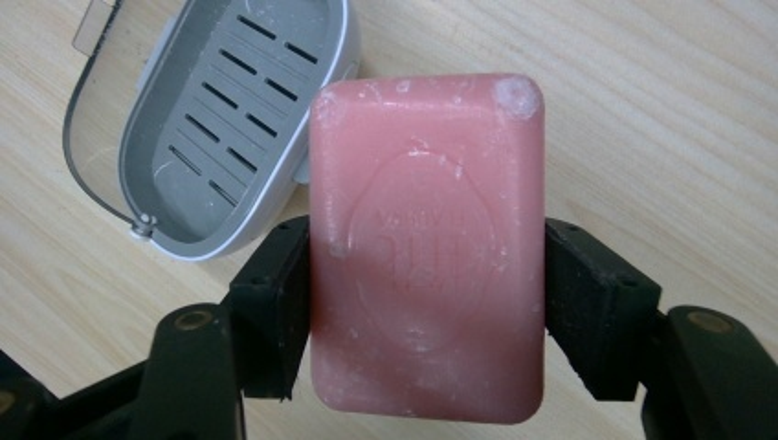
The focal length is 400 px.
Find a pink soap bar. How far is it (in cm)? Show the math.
Location: (426, 248)
Edge pixels: (426, 77), (426, 417)
Size in pixels = 417 - 77 = 340 px
Real size ~ 7.1 cm
Distance from the camera = focal length * real size / size in pixels = 400 * 7.1 / 340 = 8.4 cm
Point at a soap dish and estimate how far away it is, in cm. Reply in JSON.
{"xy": [232, 120], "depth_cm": 16.9}
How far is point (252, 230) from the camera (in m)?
0.151
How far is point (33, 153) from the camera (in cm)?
22.5
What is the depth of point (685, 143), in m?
0.172
